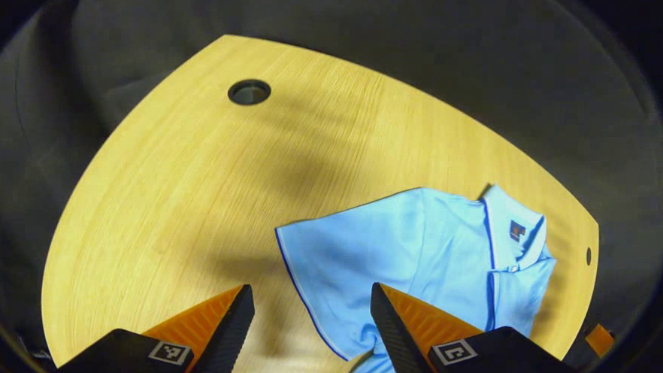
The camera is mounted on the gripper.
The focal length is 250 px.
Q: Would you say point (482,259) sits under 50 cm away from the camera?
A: yep
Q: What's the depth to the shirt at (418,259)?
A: 22.6 cm
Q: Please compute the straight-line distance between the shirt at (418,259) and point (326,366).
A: 15.4 cm
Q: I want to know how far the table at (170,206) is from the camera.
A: 20.0 cm
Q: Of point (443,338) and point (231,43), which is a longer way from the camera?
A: point (231,43)
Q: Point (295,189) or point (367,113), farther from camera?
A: point (367,113)
